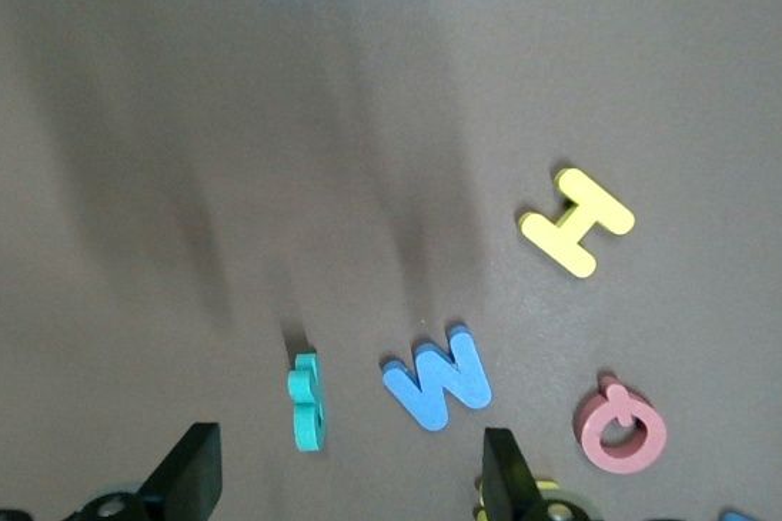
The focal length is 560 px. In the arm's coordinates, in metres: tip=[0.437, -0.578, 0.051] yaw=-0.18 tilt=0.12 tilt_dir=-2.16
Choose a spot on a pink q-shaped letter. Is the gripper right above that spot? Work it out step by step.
Pink q-shaped letter: at (615, 401)
Where the gripper would land: (368, 380)
Error right in the image ≈ 0.096 m
Error up in the image ≈ -0.006 m
Image right, in the arm's axes = (cos(yaw), sin(yaw)) = (cos(-0.18), sin(-0.18)) = (0.984, -0.179)
Image up, in the arm's axes = (-sin(yaw), cos(yaw)) = (0.179, 0.984)
Move = error right × image right + error up × image up = 0.096 × (0.984, -0.179) + (-0.006) × (0.179, 0.984) = (0.093, -0.023) m
Goal = tip + move = (0.437, -0.578) + (0.093, -0.023) = (0.530, -0.601) m
Distance to move = √(0.093² + (-0.023)²) = 0.096 m
Lined up (within 0.02 m)? 0.096 ≥ 0.02, so no
